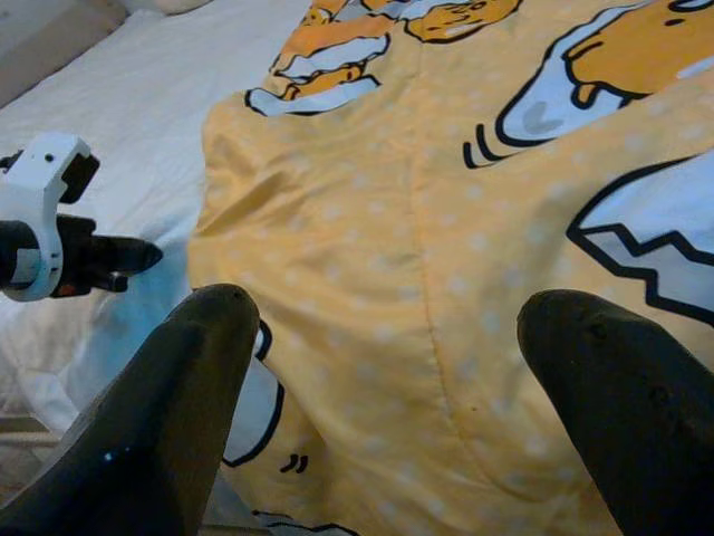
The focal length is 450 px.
For this photo, is the surface at (369, 322) or the surface at (502, 107) closer to the camera? Reply in plain English.
=> That's the surface at (369, 322).
For this photo, is the surface at (393, 287) or the surface at (391, 191) closer to the camera? Reply in plain English.
=> That's the surface at (393, 287).
For this photo, is the surface at (596, 398) or the surface at (377, 118) closer to the camera? Reply in plain English.
=> That's the surface at (596, 398).
Distance from the surface at (596, 398) to the surface at (239, 124) in mm? Reply in plain English.
=> Approximately 385 mm.
Depth reading at the surface at (239, 124) in mm? Reply in plain English.
=> It's about 401 mm away.
Q: distance between the surface at (502, 107) and the surface at (393, 287) in mm? Reply in plain English.
=> That's roughly 169 mm.
